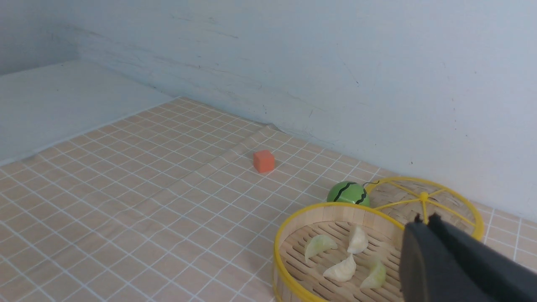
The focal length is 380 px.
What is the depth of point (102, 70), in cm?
147.7
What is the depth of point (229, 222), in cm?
70.7
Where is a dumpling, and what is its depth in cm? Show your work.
Pixel: (340, 272)
Edge pixels: (331, 279), (355, 263)
Size in the image = sqrt((355 - 331)^2 + (279 - 263)^2) = 29 px
True size: about 4.4 cm
Depth = focal length * true size / size in the image = 380 * 4.4 / 29 = 57.7 cm
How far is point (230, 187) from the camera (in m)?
0.80
